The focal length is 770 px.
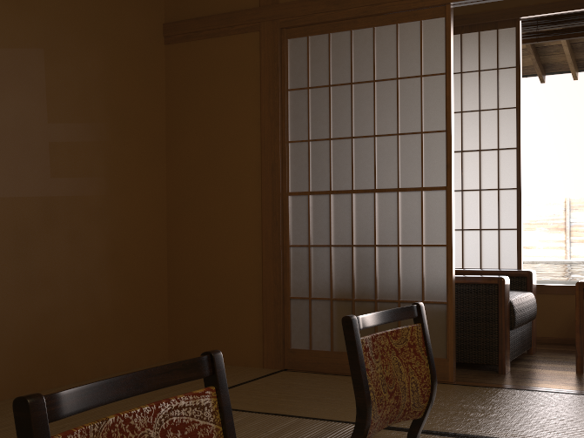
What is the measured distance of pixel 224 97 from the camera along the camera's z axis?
4.58m

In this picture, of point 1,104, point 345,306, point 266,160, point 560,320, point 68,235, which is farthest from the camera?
point 345,306

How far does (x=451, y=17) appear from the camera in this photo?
3952 millimetres

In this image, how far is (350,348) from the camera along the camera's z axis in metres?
2.07

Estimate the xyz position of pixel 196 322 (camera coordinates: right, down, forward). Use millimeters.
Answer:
(-576, 625, 4661)

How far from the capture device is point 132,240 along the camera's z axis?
450 cm

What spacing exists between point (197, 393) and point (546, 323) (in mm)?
4355

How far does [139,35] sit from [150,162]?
29.2 inches

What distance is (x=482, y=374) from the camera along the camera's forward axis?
4.11 meters

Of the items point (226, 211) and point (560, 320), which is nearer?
point (226, 211)

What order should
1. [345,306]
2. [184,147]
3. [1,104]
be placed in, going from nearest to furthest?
[1,104] < [184,147] < [345,306]

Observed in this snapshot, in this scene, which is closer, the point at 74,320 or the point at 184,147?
the point at 74,320

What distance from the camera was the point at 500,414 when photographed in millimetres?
3209

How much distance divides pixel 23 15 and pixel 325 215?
4.58 meters

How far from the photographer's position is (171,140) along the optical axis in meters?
4.76

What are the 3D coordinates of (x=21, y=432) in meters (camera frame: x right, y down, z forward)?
(-0.37, 0.30, 1.07)

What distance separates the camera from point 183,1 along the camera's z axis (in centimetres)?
473

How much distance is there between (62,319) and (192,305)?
35.1 inches

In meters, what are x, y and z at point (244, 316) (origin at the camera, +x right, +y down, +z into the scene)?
(-0.28, 0.57, 4.50)

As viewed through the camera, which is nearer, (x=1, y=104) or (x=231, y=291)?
(x=1, y=104)

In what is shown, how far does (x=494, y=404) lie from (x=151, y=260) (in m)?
2.22

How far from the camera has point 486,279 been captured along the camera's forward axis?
417 centimetres

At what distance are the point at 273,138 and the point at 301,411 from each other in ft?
5.56
